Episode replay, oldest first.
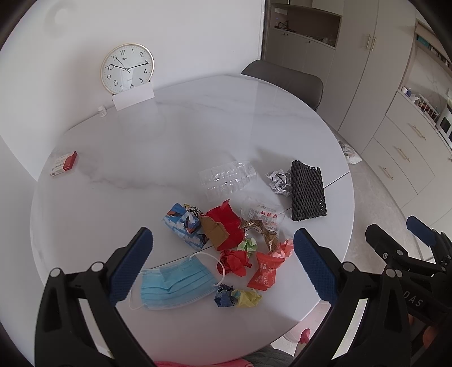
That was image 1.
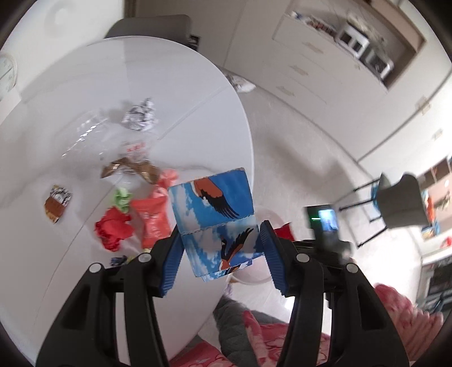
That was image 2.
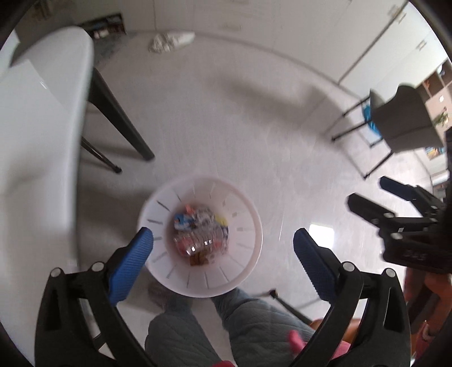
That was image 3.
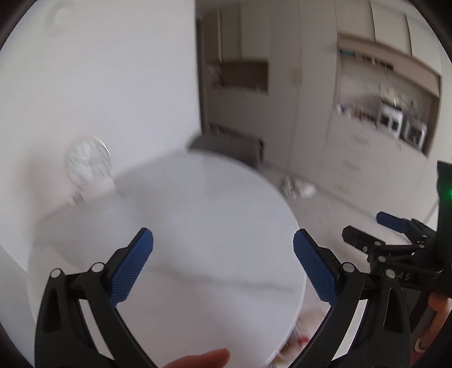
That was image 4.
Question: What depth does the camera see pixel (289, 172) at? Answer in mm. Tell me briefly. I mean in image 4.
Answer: 2118 mm, roughly.

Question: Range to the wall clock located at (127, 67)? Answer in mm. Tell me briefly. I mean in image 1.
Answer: Maybe 545 mm.

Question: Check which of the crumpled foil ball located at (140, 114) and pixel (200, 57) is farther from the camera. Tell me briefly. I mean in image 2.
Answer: Pixel (200, 57) is deeper.

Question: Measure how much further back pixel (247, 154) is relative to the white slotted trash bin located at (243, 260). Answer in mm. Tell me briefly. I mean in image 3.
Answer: Estimated 552 mm.

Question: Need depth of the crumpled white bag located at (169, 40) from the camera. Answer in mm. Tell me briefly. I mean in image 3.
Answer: Roughly 1045 mm from the viewpoint.

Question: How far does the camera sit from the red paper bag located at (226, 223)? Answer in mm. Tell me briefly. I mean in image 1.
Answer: It's 322 mm away.

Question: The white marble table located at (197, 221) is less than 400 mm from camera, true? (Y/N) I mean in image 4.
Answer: N

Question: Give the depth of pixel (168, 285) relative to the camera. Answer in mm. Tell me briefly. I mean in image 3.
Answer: That's 288 mm.

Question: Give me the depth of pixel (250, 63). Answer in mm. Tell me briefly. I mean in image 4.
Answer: Its depth is about 1850 mm.

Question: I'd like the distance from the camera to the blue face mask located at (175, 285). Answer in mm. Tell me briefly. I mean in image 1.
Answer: The depth is 255 mm.

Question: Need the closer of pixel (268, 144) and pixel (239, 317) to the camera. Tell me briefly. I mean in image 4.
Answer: Pixel (239, 317), it seems.

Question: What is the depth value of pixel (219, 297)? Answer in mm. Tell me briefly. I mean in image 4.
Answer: That's 395 mm.

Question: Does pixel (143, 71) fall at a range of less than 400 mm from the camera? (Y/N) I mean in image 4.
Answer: N

